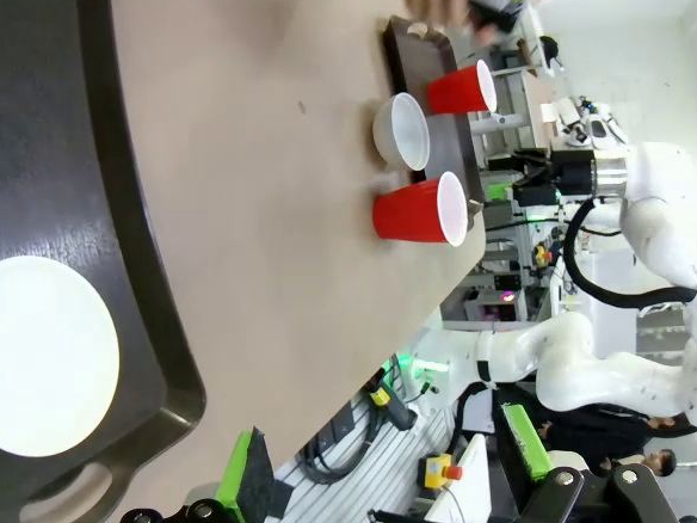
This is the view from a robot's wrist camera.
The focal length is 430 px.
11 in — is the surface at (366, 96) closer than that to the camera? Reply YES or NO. NO
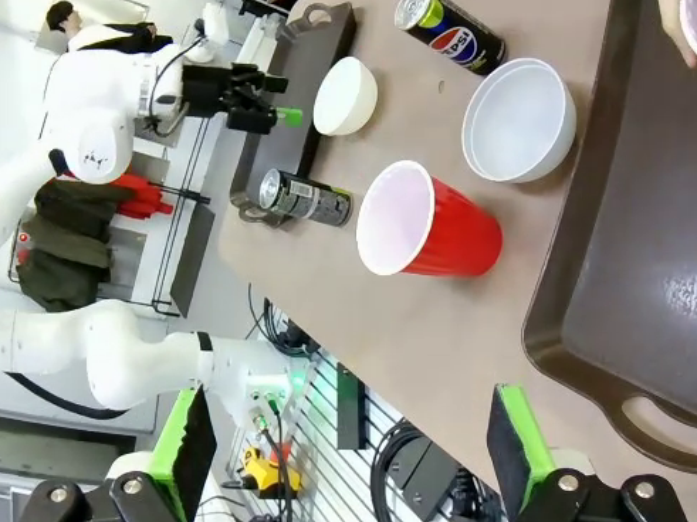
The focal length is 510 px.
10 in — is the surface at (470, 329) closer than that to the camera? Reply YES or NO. NO
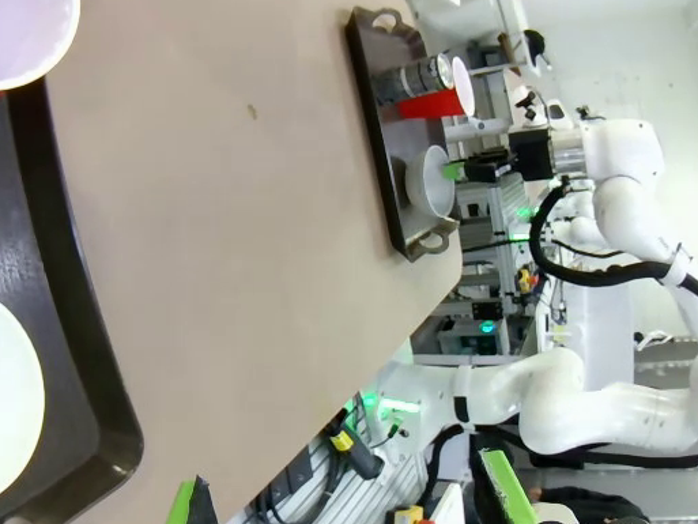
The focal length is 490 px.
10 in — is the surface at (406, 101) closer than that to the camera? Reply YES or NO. NO
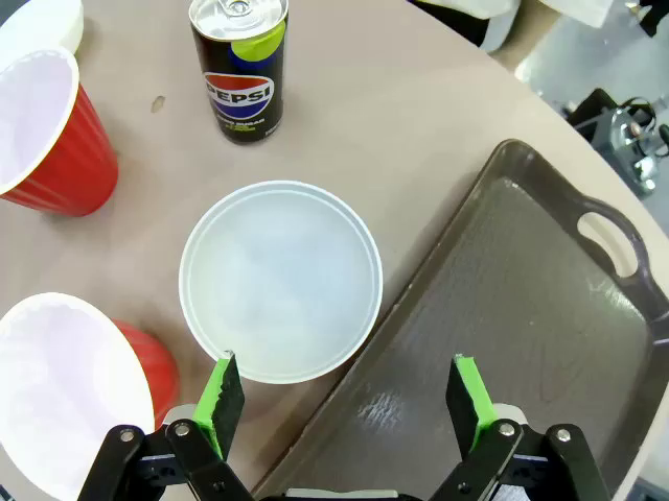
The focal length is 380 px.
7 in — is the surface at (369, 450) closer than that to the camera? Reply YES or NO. NO
